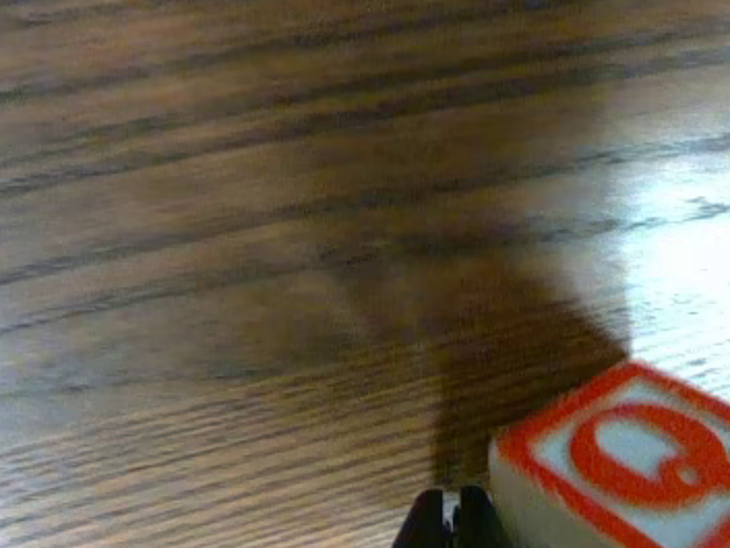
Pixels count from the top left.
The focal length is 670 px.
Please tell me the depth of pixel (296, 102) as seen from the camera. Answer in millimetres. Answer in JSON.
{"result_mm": 74}
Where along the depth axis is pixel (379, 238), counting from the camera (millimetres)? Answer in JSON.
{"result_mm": 82}
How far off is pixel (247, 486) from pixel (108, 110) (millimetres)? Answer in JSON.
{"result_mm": 50}
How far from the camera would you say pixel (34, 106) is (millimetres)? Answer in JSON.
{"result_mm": 69}
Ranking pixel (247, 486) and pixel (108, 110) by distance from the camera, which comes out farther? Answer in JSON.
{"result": "pixel (247, 486)"}
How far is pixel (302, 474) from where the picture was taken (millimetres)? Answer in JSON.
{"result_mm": 93}
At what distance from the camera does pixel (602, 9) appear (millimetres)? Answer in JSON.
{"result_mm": 76}
